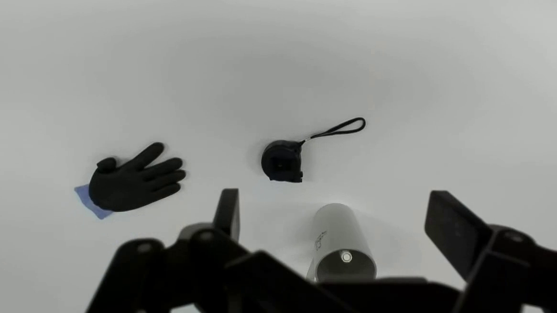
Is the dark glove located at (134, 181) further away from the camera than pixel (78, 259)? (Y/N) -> N
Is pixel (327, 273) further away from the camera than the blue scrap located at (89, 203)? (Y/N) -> N
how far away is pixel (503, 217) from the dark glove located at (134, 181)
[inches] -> 24.1 inches
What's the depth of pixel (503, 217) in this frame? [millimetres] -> 595 millimetres
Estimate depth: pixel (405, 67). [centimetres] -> 49.4 centimetres
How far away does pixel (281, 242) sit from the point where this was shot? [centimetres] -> 62.4 centimetres
